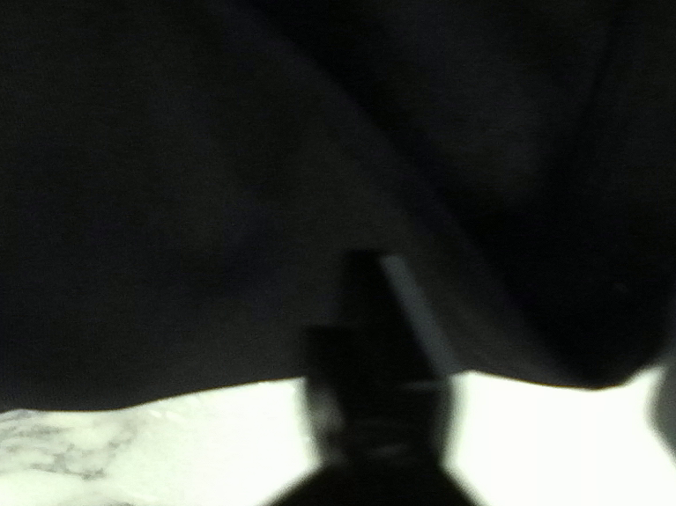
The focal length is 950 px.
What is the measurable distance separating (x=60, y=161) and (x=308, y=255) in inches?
2.15

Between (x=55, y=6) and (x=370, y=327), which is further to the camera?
(x=55, y=6)

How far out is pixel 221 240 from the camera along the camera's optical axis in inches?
7.66

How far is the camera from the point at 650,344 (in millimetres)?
178

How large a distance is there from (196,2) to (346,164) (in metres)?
0.04

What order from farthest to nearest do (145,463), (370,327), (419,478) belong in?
(145,463)
(370,327)
(419,478)

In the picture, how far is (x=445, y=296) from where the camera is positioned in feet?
0.60

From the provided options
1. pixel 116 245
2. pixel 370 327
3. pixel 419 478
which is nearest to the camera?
pixel 419 478

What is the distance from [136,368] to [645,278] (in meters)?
0.10

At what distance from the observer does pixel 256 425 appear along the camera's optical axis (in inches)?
9.22

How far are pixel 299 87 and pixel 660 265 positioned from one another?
70 millimetres

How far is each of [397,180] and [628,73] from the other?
0.04 m

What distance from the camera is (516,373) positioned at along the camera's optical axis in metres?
0.19

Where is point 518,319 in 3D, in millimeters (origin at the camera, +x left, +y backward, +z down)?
(-32, -184, 13)

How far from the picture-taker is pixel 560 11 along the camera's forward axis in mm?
165

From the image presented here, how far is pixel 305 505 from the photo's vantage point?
0.11 metres

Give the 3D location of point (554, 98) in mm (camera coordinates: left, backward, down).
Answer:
(-35, -173, -26)

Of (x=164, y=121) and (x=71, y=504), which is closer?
(x=164, y=121)

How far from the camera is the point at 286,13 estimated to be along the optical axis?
0.17 meters

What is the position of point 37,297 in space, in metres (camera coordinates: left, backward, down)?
(0.068, -0.208, 0.010)

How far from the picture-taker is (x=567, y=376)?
0.597 ft

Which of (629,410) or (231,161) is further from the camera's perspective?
(629,410)

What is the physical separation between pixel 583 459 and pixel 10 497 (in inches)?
6.44
